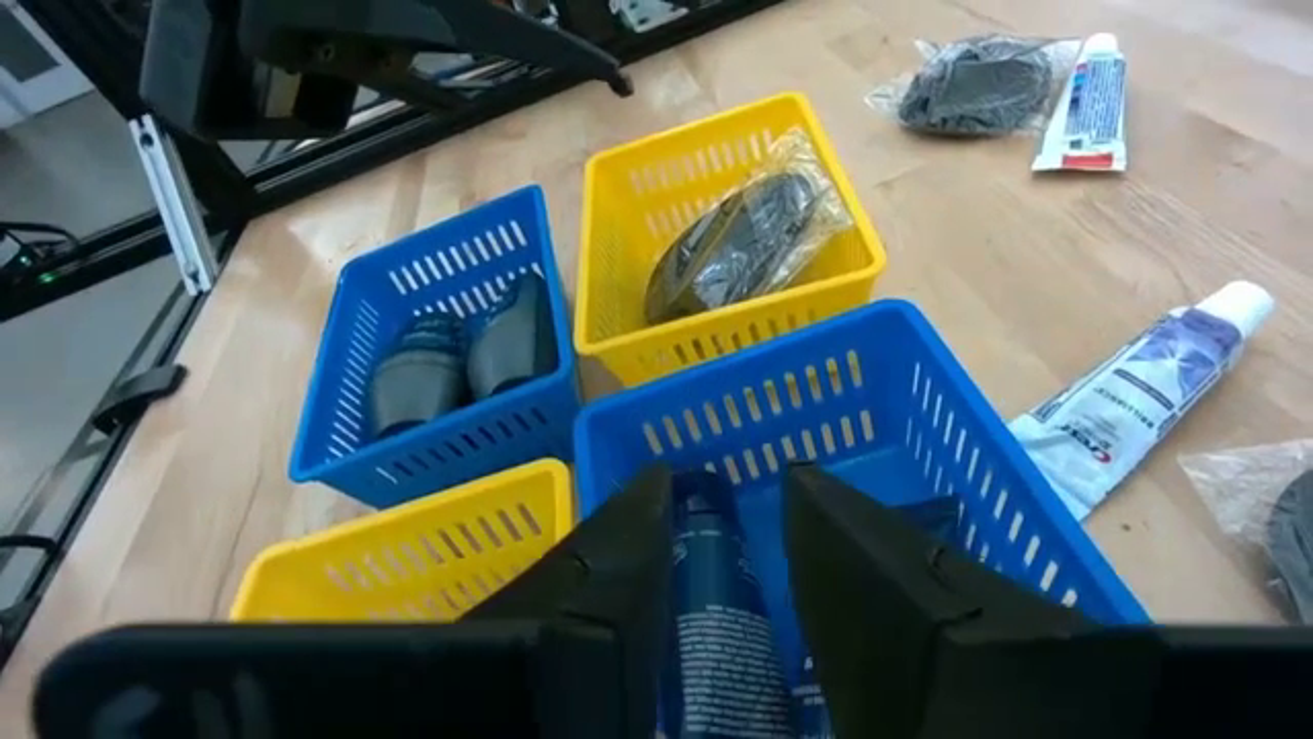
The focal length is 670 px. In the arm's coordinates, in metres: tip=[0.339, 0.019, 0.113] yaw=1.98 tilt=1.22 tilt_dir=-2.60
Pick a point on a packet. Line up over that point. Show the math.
Packet: pixel (749, 226)
Where the gripper would land: (835, 733)
Gap right in the image ~ 0.007 m, after correcting for the viewing angle (in raw pixels, the point is left of the landing spot)
Gap up in the image ~ 0.183 m
Image right, in the arm's axes = (cos(yaw), sin(yaw)) = (cos(1.98), sin(1.98)) = (-0.398, 0.917)
Image up, in the arm's axes = (-sin(yaw), cos(yaw)) = (-0.917, -0.398)
Move = gap right * image right + gap up * image up = 0.007 * (-0.398, 0.917) + 0.183 * (-0.917, -0.398) = (-0.171, -0.066) m
New position = tip + move = (0.339, 0.019) + (-0.171, -0.066) = (0.168, -0.047) m
Length of the move = sqrt((-0.171)**2 + (-0.066)**2) = 0.183 m
Lined up already (within 0.02 m)? 0.183 >= 0.02, so no
